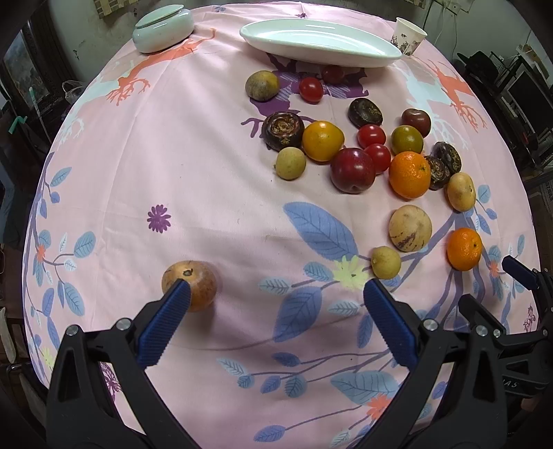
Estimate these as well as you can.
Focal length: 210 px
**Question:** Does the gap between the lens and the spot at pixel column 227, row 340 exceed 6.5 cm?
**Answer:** Yes.

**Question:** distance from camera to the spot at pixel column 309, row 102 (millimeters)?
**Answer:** Somewhere near 225 mm.

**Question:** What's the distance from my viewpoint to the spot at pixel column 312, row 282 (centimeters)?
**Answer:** I'd estimate 15.5 cm.

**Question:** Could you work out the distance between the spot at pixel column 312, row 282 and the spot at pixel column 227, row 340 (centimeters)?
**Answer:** Best guess: 8.2 cm.

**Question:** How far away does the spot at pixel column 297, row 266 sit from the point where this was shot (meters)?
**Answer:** The depth is 0.167 m.

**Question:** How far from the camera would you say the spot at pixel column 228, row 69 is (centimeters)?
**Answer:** 24.3 cm.

